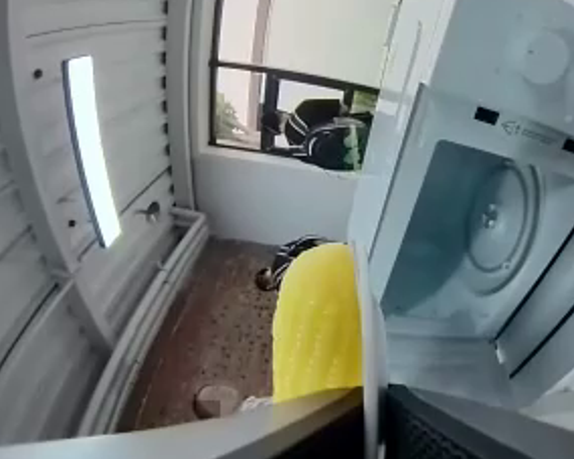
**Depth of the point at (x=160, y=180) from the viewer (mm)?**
3447 millimeters

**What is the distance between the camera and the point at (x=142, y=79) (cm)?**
266.5 centimeters

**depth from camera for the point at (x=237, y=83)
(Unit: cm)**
330.6 centimeters

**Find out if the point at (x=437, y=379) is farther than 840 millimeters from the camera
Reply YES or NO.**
NO

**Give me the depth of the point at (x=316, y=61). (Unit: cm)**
299.9 centimeters

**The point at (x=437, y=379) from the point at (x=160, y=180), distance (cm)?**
356.1 centimeters

